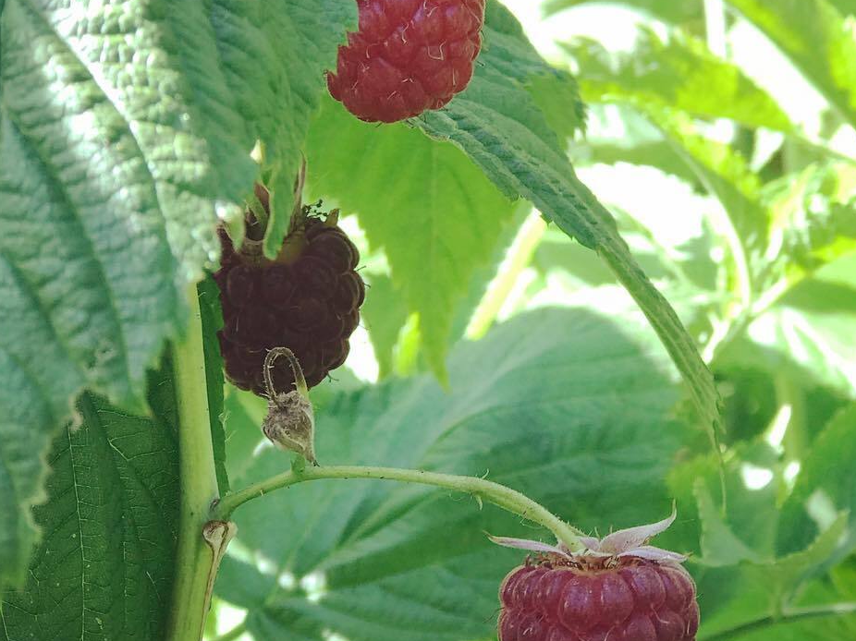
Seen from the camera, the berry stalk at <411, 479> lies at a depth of 22.5 centimeters.
